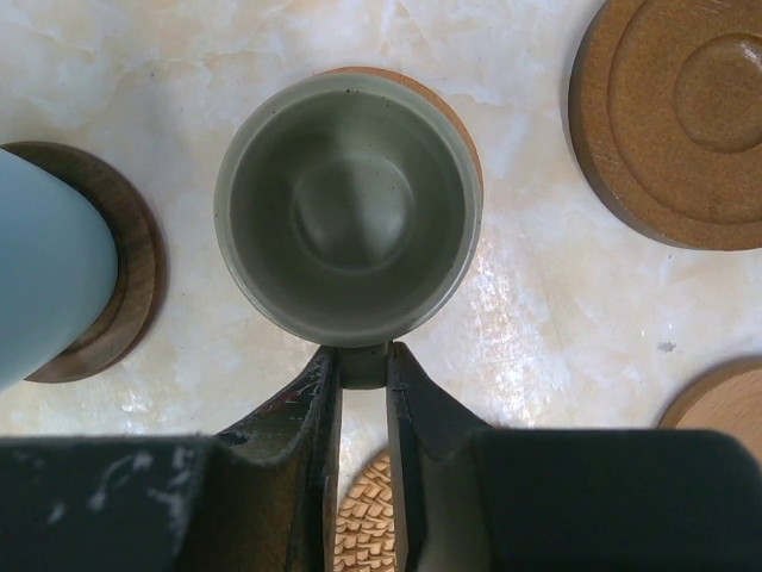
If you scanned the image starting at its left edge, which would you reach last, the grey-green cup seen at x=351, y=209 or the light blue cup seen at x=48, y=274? the grey-green cup
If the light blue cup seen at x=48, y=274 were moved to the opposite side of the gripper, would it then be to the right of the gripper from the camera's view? yes
